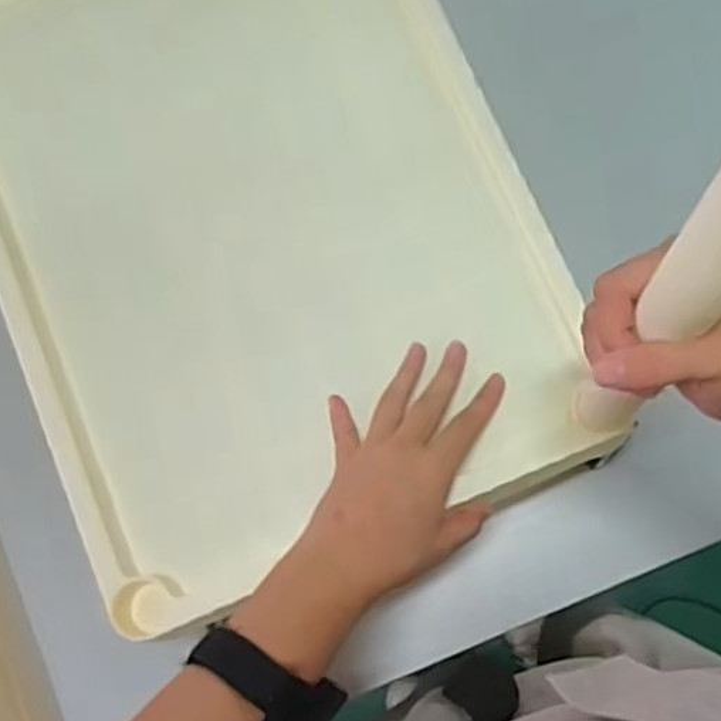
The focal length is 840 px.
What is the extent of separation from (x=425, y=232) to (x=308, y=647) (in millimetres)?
279

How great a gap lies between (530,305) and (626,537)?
176 mm

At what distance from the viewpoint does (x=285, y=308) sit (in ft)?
1.826

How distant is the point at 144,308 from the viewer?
0.565 meters

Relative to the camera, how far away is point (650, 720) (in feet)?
0.779

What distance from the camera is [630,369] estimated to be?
0.345 meters

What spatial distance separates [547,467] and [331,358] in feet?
0.514

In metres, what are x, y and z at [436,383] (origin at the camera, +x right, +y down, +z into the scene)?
(0.048, 0.017, 0.517)

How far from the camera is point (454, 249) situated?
55.7cm

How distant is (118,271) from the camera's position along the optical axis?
57.2cm

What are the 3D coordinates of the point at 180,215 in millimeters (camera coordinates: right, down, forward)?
(-113, -89, 582)

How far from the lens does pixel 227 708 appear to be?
381 mm

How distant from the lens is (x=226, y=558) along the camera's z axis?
521mm

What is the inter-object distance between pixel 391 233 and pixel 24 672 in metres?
0.403

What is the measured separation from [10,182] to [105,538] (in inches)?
9.78

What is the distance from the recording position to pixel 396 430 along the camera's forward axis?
49.2cm

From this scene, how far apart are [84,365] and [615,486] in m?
0.364

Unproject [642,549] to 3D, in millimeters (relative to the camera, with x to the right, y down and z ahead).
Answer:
(197, 132, 557)
